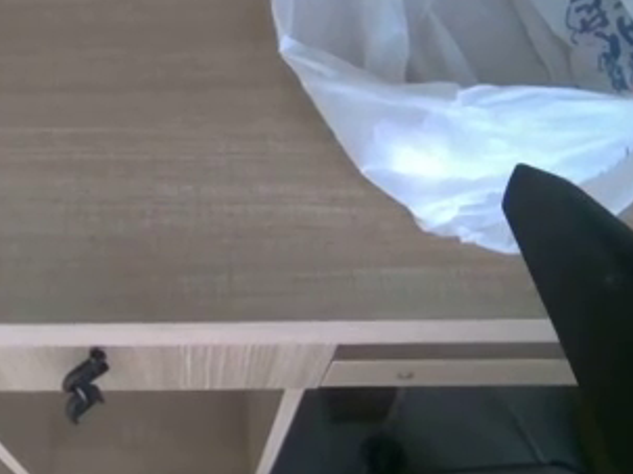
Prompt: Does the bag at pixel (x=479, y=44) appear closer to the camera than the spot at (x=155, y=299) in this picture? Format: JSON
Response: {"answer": false}

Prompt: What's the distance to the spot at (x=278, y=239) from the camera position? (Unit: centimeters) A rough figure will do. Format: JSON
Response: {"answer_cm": 38}

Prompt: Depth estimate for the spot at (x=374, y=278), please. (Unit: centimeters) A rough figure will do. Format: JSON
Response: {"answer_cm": 38}

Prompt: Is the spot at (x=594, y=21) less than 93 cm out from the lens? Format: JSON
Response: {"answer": true}

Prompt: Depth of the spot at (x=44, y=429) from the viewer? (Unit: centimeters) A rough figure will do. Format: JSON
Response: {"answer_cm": 82}

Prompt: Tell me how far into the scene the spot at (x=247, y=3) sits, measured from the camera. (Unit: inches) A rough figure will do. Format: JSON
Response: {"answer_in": 19}

